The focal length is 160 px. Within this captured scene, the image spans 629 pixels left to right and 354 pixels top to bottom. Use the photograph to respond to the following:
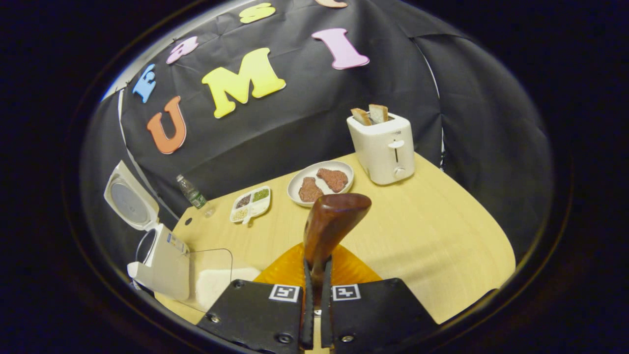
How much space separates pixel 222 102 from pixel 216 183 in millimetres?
460

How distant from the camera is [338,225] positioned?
7.9 centimetres

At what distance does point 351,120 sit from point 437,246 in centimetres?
39.9

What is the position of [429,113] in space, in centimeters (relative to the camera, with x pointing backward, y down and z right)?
(-58.1, -38.9, 57.9)

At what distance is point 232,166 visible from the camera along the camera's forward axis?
2.209 ft

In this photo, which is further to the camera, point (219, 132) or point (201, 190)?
point (201, 190)

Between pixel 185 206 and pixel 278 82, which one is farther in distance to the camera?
pixel 185 206

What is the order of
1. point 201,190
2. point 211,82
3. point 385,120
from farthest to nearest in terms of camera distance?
point 201,190, point 211,82, point 385,120

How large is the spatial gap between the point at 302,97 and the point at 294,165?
1.129 ft

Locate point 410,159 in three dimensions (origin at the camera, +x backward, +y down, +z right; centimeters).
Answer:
(-31.8, -5.5, 22.0)

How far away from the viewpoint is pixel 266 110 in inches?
22.82

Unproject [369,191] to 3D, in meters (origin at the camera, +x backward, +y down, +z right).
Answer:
(-0.375, 0.031, 0.132)

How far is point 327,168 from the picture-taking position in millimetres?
513

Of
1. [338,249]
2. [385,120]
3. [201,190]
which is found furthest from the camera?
[201,190]

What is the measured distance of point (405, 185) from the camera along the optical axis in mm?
341

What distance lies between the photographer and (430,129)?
0.625 metres

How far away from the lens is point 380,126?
0.988ft

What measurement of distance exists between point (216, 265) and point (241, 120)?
0.627 meters

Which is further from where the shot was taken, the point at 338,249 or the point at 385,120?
the point at 385,120

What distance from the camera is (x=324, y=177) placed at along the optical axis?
1.554 feet

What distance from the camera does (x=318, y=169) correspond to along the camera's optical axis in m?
0.521

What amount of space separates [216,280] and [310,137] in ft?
2.125

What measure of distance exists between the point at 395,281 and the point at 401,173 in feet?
1.059
